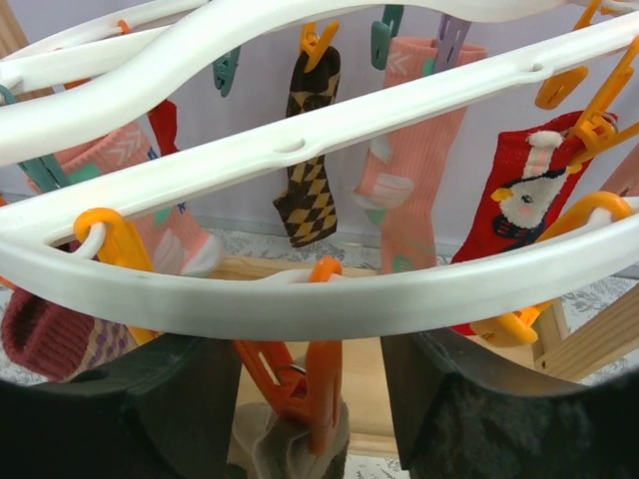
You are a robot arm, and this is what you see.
- Tell me whether the orange clip at (121, 253) needs to go down or up in the image to reach the teal clip at (41, 169).
- Up.
- Should the orange clip at (121, 253) be slid right or left to be centred horizontally, assuming the camera doesn't move?
- Right.
- Would the gripper's fingertips be short of the teal clip at (41, 169) after a 120 millimeters push forward? Yes or no?
- No.
- If the fingertips moved straight toward the argyle sock at (303, 205) and could travel 1000 millimeters, would they reach it? Yes or no?
- Yes.
- Which horizontal direction, as seen in the wrist camera image, should the teal clip at (41, 169) be moved so it's aligned with the gripper?
- Right.
- Relative to the camera, is the orange clip at (121, 253) closer or farther than the argyle sock at (303, 205)?
- Closer.
